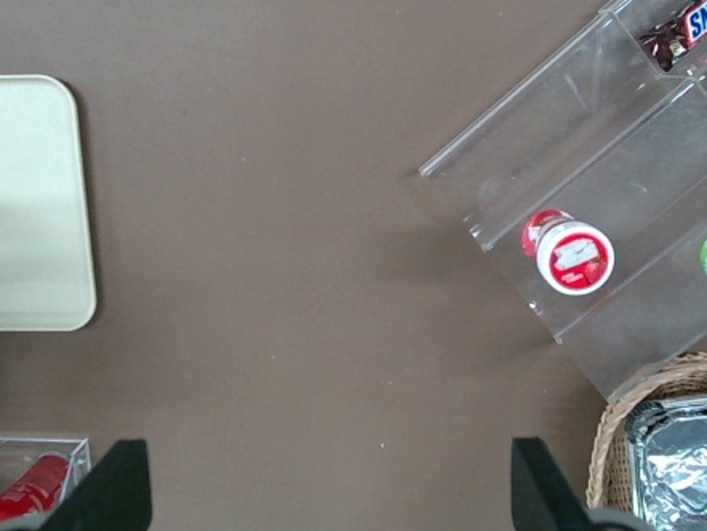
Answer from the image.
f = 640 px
Q: Taking depth into account, what's the distance between pixel x=669, y=515 and pixel x=168, y=168? Answer in millimeters.
A: About 567 millimetres
Q: please estimate depth for pixel x=235, y=245
Answer in millimeters.
A: About 638 millimetres
Q: Depth estimate for pixel x=168, y=168, please. Answer in millimeters.
A: About 621 millimetres
Q: please estimate depth for pixel x=600, y=163
Answer in millimeters.
A: About 591 millimetres
Q: what is distance of pixel x=154, y=331 to the camera
Answer in millimeters.
A: About 670 millimetres
